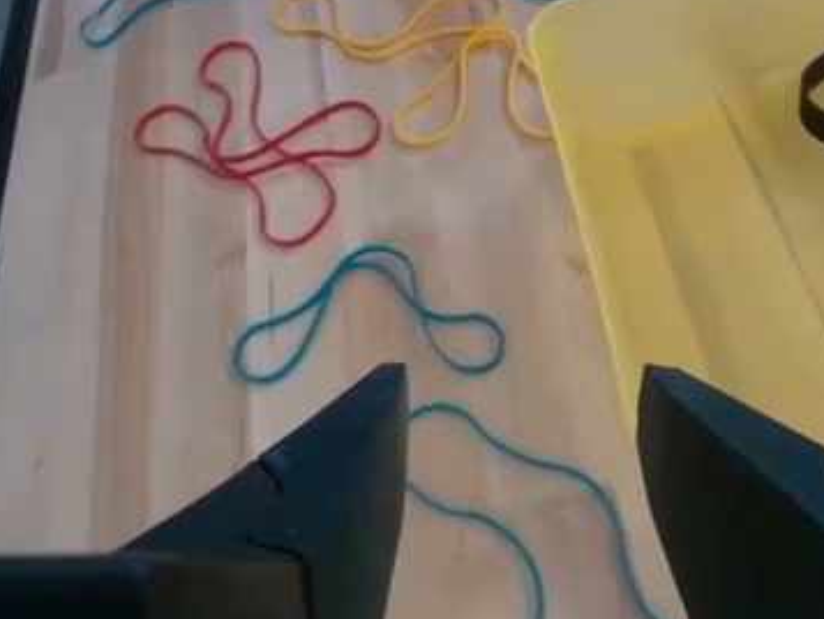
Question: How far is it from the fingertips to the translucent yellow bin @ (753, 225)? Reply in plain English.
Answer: The translucent yellow bin @ (753, 225) sits 213 mm from the gripper's fingertips.

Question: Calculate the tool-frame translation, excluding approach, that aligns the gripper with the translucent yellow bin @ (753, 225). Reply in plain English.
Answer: The sideways and vertical offset from the gripper's axis to the translucent yellow bin @ (753, 225) is 101 mm right and 29 mm down.

